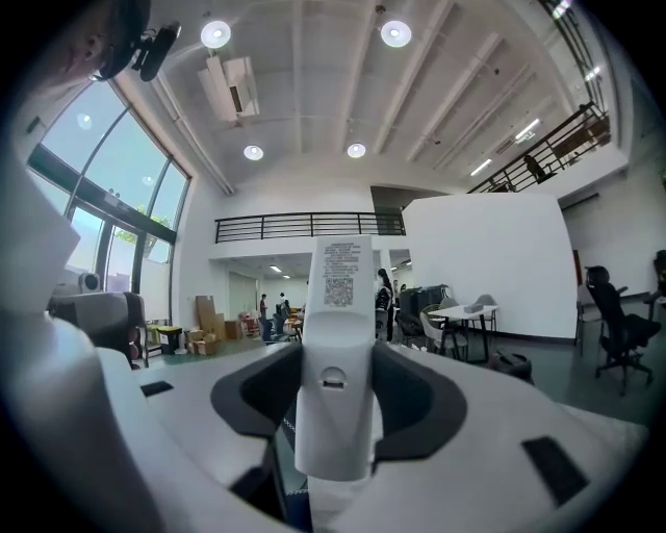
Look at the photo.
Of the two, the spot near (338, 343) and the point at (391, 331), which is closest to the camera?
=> the spot near (338, 343)
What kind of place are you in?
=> I'm in a large, high-ceilinged indoor workspace with white walls and an upper level with railings.
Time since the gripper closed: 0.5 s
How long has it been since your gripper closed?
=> It has been 0.5 s since my gripper closed.
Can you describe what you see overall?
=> A white device with a printed label and a small port is held between dark gripper jaws in the foreground. Behind it is a bright, open room with tall windows on the left, cardboard boxes, tables and chairs, and a few people in the distance. Round lights shine from the high white ceiling, and black railings line the upper level.
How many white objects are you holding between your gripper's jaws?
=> I'm holding one white object.
